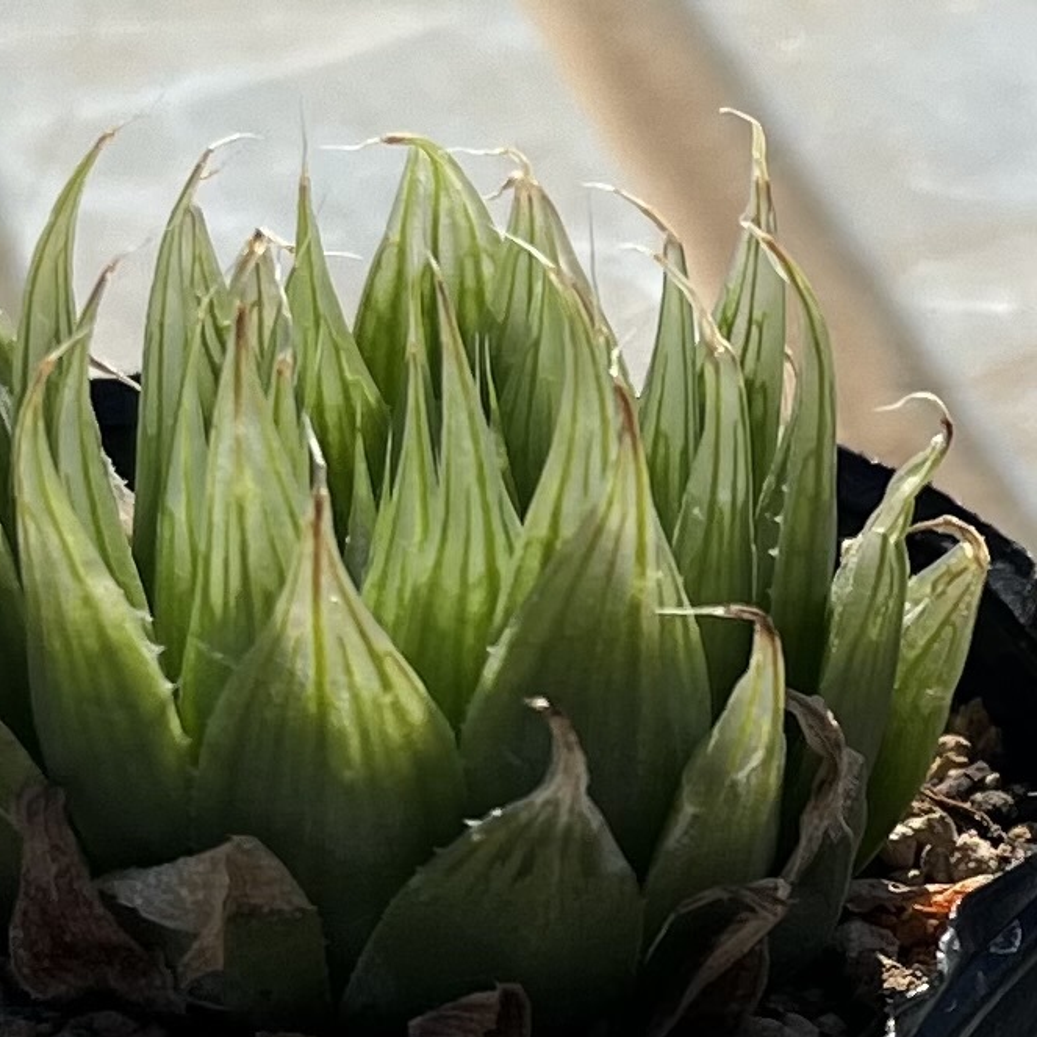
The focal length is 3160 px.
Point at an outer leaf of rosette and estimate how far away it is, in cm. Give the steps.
Position in the image: (800, 496)
Edge pixels: (793, 261), (796, 687)
Apparent span = sqrt((796 - 793)^2 + (687 - 261)^2) = 426 px
Real span: about 2.2 cm
Depth = focal length * real span / apparent span = 3160 * 2.2 / 426 = 16.3 cm
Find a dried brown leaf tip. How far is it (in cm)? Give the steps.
Position in the image: (72, 920)
Edge pixels: (14, 801), (154, 1011)
Apparent span = sqrt((154 - 14)^2 + (1011 - 801)^2) = 252 px
Real span: about 1.3 cm
Depth = focal length * real span / apparent span = 3160 * 1.3 / 252 = 16.3 cm
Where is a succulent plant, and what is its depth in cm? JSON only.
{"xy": [388, 612], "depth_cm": 15.1}
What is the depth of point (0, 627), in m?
0.162
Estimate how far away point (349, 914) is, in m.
0.156
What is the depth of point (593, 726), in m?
0.151
